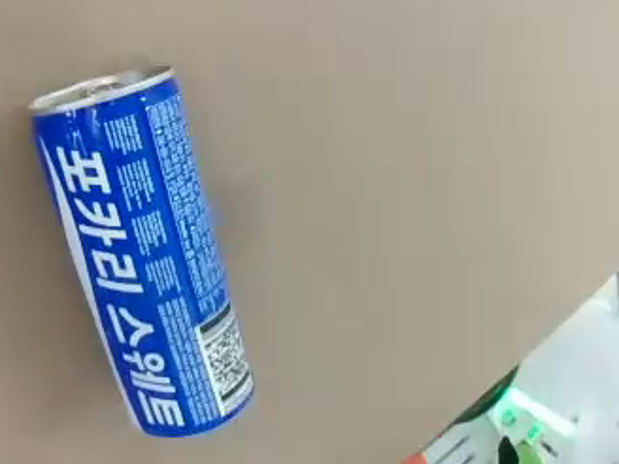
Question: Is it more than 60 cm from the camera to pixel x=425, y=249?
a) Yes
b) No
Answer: b) No

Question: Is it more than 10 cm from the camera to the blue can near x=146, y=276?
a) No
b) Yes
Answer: b) Yes

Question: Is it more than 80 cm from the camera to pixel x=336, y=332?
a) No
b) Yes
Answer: a) No

